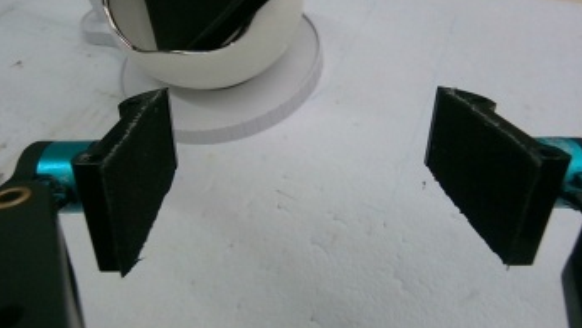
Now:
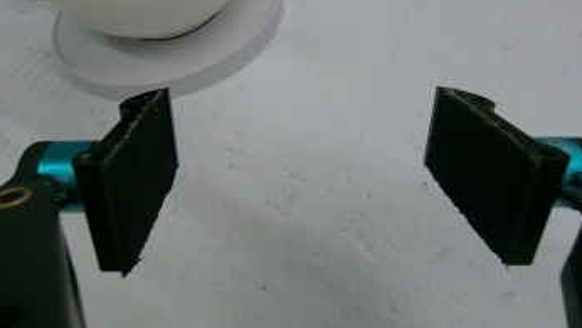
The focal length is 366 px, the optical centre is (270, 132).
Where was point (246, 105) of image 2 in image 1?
[291, 151]
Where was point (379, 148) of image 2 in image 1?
[412, 196]
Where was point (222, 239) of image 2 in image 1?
[274, 273]
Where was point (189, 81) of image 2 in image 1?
[241, 127]
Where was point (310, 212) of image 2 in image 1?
[351, 252]
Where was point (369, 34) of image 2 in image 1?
[401, 89]
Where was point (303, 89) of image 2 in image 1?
[343, 139]
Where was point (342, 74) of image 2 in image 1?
[377, 126]
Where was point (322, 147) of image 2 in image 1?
[361, 192]
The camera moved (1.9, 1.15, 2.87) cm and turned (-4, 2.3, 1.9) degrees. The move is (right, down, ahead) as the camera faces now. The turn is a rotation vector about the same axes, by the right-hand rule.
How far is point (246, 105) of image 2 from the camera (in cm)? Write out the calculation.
In image 1: (291, 151)
Lens distortion: small
Corrected for the turn = (291, 151) rotated by (4, -2.3, -1.9) degrees = (276, 125)
Shift in x = 276 − 246 = 30 px
Pixels from centre = 276 − 270 = 6 px
Depth = (focal length × move right − pixels from centre × move ahead) / shift = (366 × 1.9 − 6 × 2.87) / 30 = (695.4 − 17.22) / 30 = 678.18 / 30 = 22.6 cm
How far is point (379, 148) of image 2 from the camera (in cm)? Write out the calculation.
In image 1: (412, 196)
Lens distortion: small
Corrected for the turn = (412, 196) rotated by (4, -2.3, -1.9) degrees = (396, 165)
Shift in x = 396 − 379 = 17 px
Pixels from centre = 396 − 270 = 126 px
Depth = (focal length × move right − pixels from centre × move ahead) / shift = (366 × 1.9 − 126 × 2.87) / 17 = (695.4 − 361.62) / 17 = 333.78 / 17 = 19.6 cm
